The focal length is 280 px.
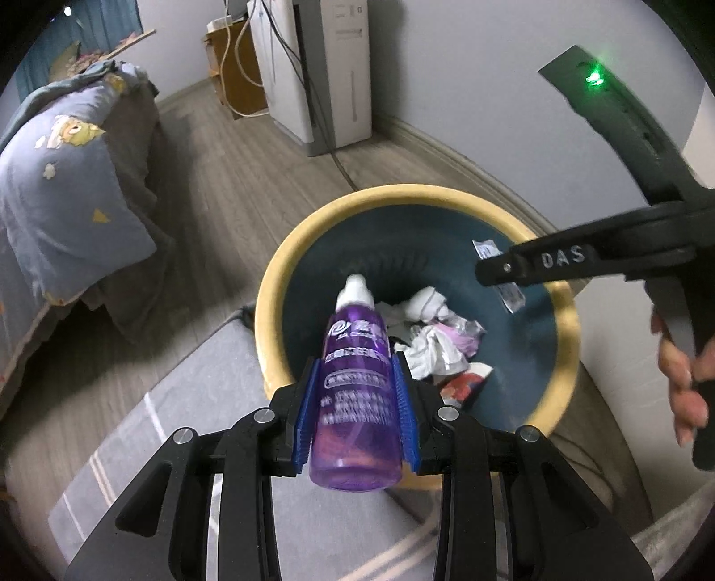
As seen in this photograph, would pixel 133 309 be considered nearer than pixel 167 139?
Yes

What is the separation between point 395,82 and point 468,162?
0.34 metres

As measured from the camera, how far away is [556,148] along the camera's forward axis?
373mm

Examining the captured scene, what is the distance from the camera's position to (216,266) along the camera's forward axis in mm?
557

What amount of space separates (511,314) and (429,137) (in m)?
0.61

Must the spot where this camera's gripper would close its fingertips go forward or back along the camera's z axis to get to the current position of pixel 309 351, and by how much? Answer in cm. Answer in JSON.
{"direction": "forward", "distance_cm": 10.6}

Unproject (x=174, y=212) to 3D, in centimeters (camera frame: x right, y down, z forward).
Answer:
(-56.7, -25.6, 68.1)

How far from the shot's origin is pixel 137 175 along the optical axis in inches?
22.51

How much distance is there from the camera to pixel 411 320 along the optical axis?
1.221 feet

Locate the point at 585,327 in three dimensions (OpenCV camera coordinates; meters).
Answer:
(0.406, 0.058, 0.363)

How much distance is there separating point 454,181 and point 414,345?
53.8 centimetres

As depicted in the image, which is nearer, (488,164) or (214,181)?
(488,164)

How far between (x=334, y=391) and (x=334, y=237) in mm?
180

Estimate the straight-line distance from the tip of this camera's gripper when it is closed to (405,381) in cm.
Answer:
3.7

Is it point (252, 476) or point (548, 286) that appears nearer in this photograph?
point (252, 476)

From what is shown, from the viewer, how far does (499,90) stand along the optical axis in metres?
0.40

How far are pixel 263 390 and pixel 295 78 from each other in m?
0.73

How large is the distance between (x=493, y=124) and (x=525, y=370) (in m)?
0.54

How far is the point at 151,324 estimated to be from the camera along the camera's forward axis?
0.49 m

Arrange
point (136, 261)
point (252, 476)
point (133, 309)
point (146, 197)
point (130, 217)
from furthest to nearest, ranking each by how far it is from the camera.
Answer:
1. point (146, 197)
2. point (133, 309)
3. point (136, 261)
4. point (130, 217)
5. point (252, 476)

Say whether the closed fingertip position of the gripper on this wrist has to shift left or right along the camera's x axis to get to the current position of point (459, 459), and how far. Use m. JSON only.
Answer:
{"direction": "right", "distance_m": 0.026}

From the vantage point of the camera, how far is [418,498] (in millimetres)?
148

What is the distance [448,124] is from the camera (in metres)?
0.58

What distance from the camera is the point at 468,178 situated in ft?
2.04

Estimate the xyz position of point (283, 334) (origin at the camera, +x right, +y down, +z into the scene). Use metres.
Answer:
(-0.054, 0.029, 0.194)

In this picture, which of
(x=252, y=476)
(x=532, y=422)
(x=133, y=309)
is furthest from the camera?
(x=133, y=309)

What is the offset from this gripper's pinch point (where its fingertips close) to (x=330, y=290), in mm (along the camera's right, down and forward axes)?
(-28, -39, 153)
